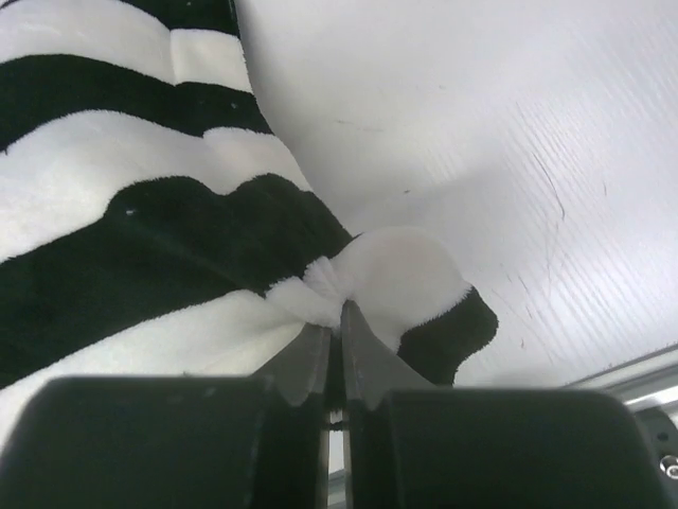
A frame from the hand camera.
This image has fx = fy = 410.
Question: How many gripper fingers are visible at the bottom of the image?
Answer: Two fingers

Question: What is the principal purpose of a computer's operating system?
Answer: An operating system manages a computer's hardware and provides services to the programs that run on it.

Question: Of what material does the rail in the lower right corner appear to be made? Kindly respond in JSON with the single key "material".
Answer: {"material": "metal"}

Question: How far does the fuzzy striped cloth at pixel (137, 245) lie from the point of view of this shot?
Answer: 18.2 centimeters

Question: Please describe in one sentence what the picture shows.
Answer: A dark gripper is pinching a plush fabric item with dark and white stripes above a pale, scuffed surface.

